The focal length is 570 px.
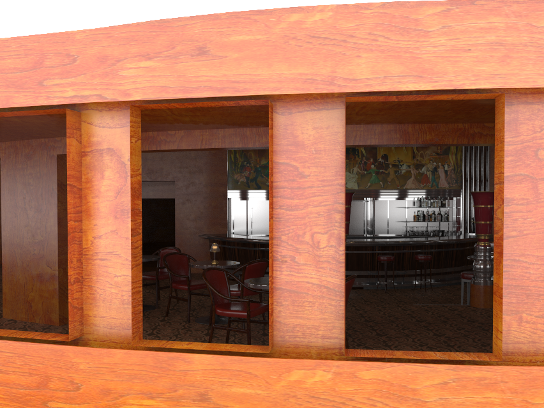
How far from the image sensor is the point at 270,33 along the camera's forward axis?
10.3ft

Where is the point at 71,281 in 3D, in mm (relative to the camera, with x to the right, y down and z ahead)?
(-1250, 482, 3481)

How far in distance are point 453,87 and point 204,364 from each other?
80.6 inches

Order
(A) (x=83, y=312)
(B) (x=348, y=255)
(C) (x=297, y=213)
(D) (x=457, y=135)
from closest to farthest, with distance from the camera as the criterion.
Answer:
(C) (x=297, y=213), (A) (x=83, y=312), (D) (x=457, y=135), (B) (x=348, y=255)

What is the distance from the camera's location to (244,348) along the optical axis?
130 inches

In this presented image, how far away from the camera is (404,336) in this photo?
6.22 meters

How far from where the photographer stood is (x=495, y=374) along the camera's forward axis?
9.94 feet

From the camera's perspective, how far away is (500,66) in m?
3.03

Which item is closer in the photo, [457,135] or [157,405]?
[157,405]

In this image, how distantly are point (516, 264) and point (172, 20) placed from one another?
4514 millimetres

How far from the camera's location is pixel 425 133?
5698 mm

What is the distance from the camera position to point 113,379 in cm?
332

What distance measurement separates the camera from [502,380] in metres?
3.03

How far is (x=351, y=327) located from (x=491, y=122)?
2765 mm

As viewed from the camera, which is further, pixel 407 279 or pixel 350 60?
pixel 407 279

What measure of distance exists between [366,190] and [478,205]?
7248 mm

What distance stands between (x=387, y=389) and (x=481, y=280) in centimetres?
543

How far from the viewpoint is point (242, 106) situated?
15.0ft

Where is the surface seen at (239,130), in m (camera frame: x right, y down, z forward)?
(-0.34, -0.77, 5.93)

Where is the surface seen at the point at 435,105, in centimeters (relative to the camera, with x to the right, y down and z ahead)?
(131, -79, 460)

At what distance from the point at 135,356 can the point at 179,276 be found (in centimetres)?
368

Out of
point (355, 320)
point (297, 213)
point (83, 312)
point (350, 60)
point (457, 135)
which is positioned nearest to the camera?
point (350, 60)
